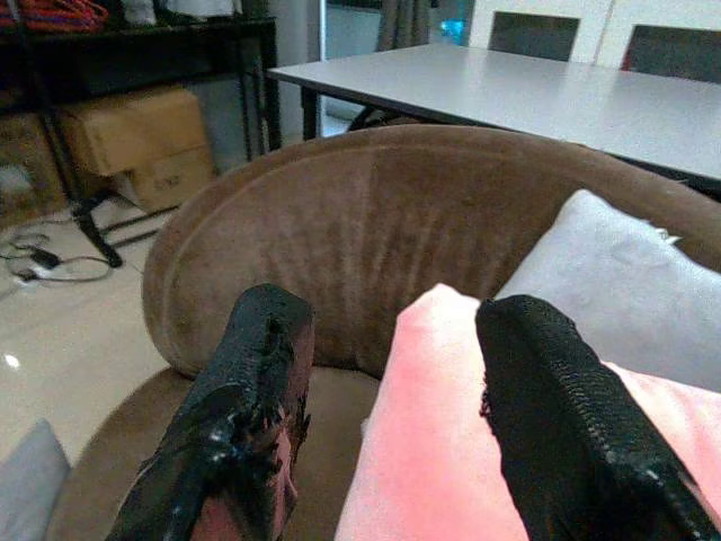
The estimated depth of the spot at pixel (383, 231) from the camera is 60.6 centimeters.
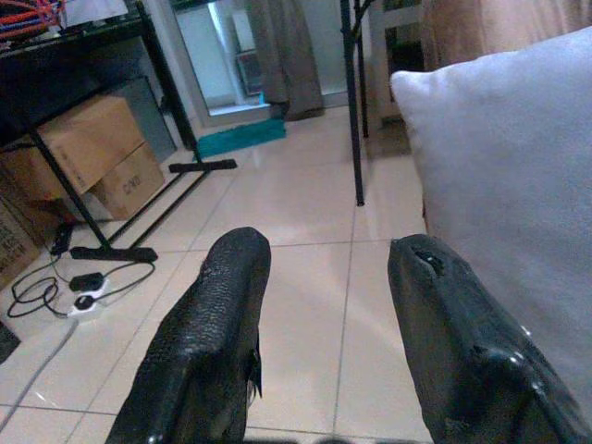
The estimated depth of the spot at pixel (107, 408) from the camera is 81.3 centimeters.
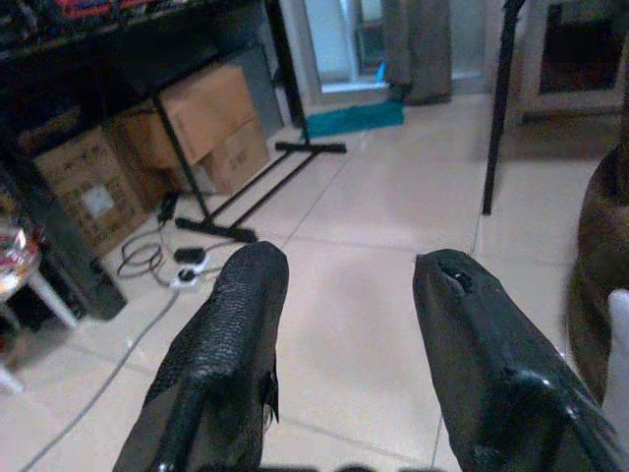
The estimated depth of the spot at pixel (89, 18) from the camera is 100.5 centimeters.
